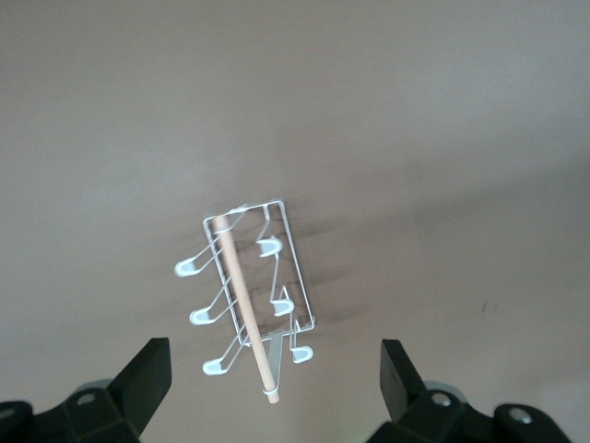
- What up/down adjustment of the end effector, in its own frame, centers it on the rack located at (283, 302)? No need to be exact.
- 6 centimetres down.
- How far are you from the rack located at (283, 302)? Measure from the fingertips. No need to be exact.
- 29 centimetres.
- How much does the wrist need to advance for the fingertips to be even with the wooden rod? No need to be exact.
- 26 centimetres.
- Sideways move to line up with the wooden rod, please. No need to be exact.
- 7 centimetres left.
